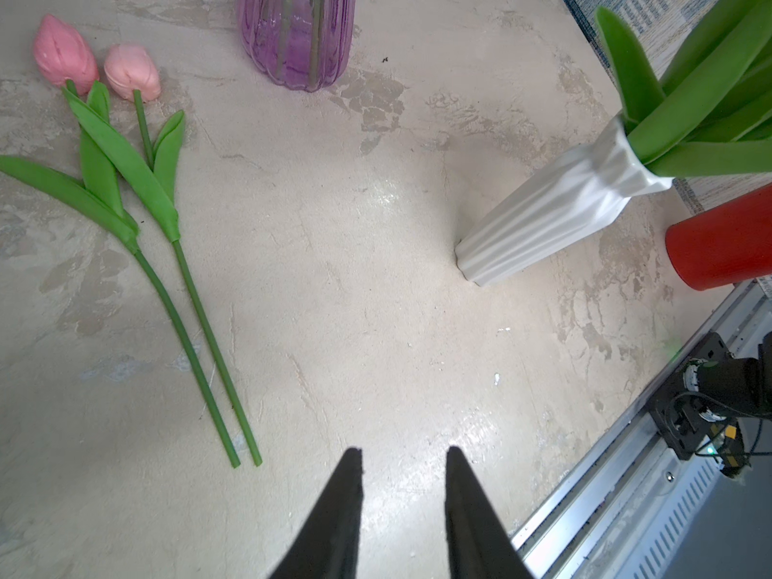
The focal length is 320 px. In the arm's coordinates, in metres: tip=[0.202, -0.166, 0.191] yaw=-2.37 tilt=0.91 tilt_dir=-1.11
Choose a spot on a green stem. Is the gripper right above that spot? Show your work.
Green stem: pixel (137, 93)
Where the gripper would land: (324, 436)
Gap right in the image ≈ -0.171 m
Gap up in the image ≈ 0.239 m
Image right, in the arm's axes = (cos(yaw), sin(yaw)) = (cos(-2.37), sin(-2.37)) = (-0.717, -0.697)
Image up, in the arm's axes = (-sin(yaw), cos(yaw)) = (0.697, -0.717)
Move = gap right * image right + gap up * image up = -0.171 * (-0.717, -0.697) + 0.239 * (0.697, -0.717) = (0.289, -0.052) m
Target = tip + move = (0.202, -0.166) + (0.289, -0.052) = (0.491, -0.218) m
Distance to move = sqrt(0.289^2 + (-0.052)^2) = 0.294 m
Lined up (within 0.02 m)? 0.294 >= 0.02, so no
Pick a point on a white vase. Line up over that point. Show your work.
White vase: pixel (578, 194)
Where the gripper would land: (324, 436)
Gap right in the image ≈ 0.132 m
Gap up in the image ≈ 0.140 m
Image right, in the arm's axes = (cos(yaw), sin(yaw)) = (cos(-2.37), sin(-2.37)) = (-0.717, -0.697)
Image up, in the arm's axes = (-sin(yaw), cos(yaw)) = (0.697, -0.717)
Move = gap right * image right + gap up * image up = 0.132 * (-0.717, -0.697) + 0.140 * (0.697, -0.717) = (0.003, -0.192) m
Target = tip + move = (0.202, -0.166) + (0.003, -0.192) = (0.205, -0.358) m
Distance to move = sqrt(0.003^2 + (-0.192)^2) = 0.192 m
Lined up before moving (within 0.02 m)? 0.192 >= 0.02, so no
